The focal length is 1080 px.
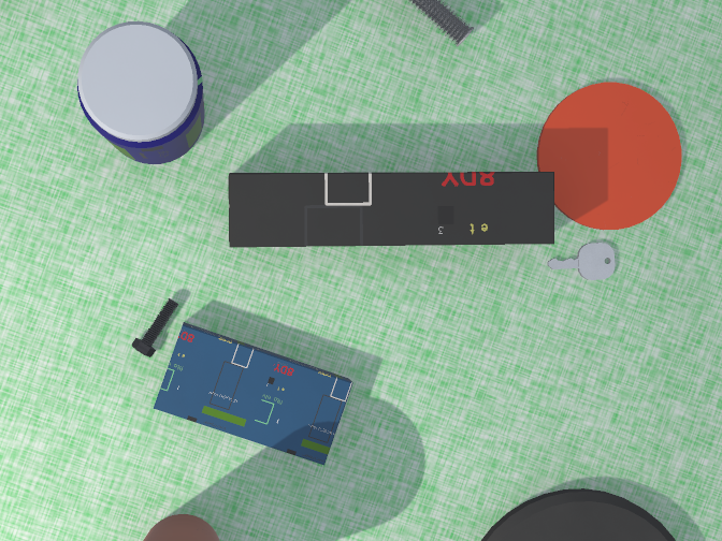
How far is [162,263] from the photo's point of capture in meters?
0.660

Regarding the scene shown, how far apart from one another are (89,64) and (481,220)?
0.826 ft

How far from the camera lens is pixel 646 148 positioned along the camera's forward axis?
2.280ft

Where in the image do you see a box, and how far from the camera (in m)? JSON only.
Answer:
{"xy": [390, 208], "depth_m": 0.637}

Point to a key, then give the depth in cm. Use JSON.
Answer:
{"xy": [589, 261], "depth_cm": 69.3}

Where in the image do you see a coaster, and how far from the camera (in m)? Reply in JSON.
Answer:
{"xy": [610, 156], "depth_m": 0.692}

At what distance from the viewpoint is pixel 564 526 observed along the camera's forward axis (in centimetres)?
68.1

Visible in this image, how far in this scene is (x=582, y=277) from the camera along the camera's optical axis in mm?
696

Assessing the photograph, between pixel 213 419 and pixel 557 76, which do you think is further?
pixel 557 76

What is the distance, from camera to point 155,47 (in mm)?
513

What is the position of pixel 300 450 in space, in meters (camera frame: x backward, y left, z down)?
(-0.653, 0.037, 0.109)

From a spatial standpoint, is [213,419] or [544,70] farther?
[544,70]

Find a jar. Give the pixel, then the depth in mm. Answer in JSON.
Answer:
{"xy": [142, 91], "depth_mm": 513}

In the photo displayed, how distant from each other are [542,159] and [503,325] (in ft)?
0.354

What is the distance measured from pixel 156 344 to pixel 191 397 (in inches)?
1.70

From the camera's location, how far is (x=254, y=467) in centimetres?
67.1

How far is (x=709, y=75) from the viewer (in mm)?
703

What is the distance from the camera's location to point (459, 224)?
64.3cm

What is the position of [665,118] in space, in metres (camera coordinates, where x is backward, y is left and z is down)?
(-0.696, -0.194, -0.097)

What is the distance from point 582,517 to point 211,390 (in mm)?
246
